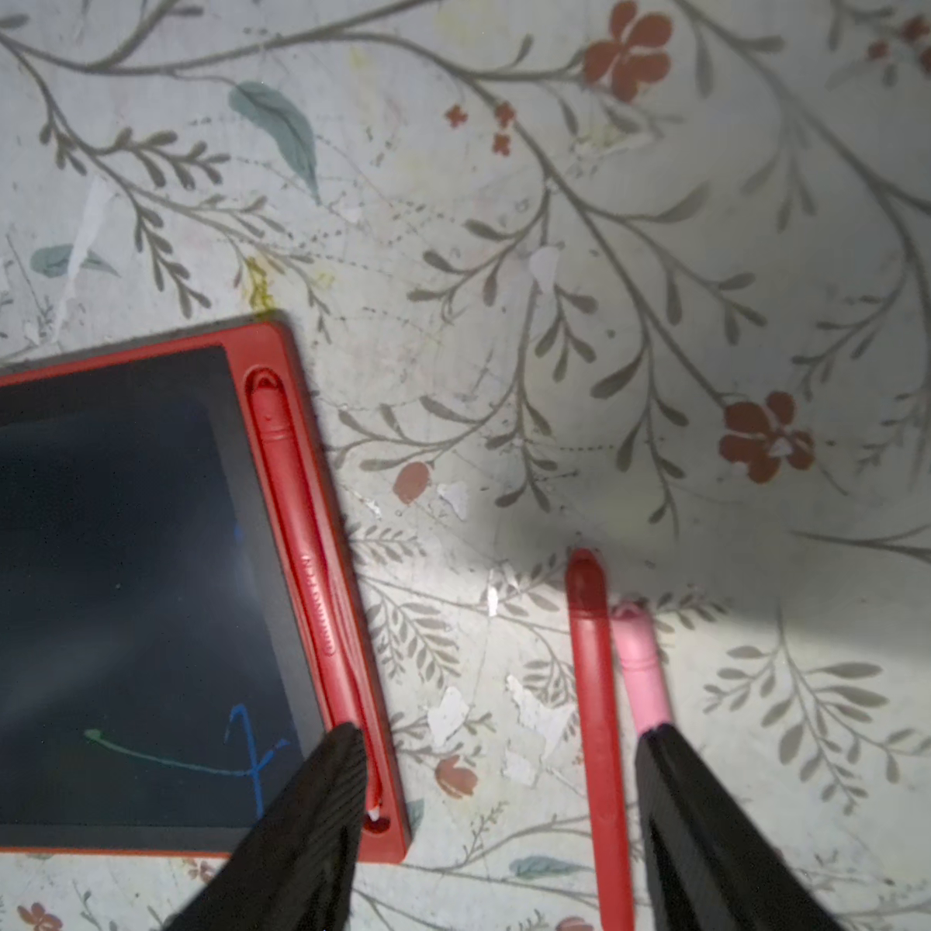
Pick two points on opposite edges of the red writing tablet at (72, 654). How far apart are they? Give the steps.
Actual size ≈ 14.3 cm
Opposite edges: (16, 374), (113, 851)
Apparent size = √((113 − 16)² + (851 − 374)²) = 487 px
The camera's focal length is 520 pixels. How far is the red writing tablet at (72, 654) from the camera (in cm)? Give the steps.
Distance = focal length × actual size / apparent size = 520 × 14.3 / 487 = 15.3 cm
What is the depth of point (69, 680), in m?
0.155
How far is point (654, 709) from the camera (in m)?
0.125
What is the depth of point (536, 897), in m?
0.148
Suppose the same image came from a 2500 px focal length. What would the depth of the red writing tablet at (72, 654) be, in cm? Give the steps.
Distance = focal length × actual size / apparent size = 2500 × 14.3 / 487 = 73.4 cm
